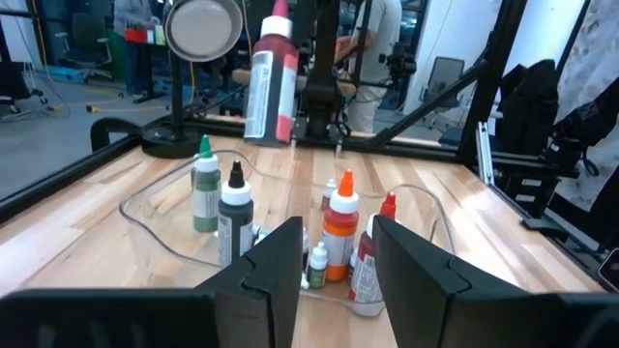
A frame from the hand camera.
If the red cap at column 390, row 203 were pushed directly away from the green bottle at column 207, row 174, would it move to the right or left in the image?
Right.

If someone who confuses left with right were asked to point at the object on the left here, which would they point at, the green bottle at column 207, row 174 or the red cap at column 390, row 203?
The red cap.

